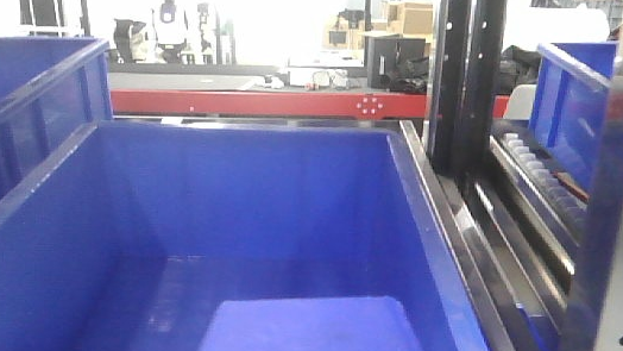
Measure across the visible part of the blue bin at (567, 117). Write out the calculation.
Real span ≈ 22.1 cm
Opposite edges: (561, 163), (578, 43)
Span in the image = √((578 - 561)² + (163 - 43)²) = 121 px
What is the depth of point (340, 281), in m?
0.686
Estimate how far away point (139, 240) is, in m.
0.710
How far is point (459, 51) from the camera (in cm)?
96.6
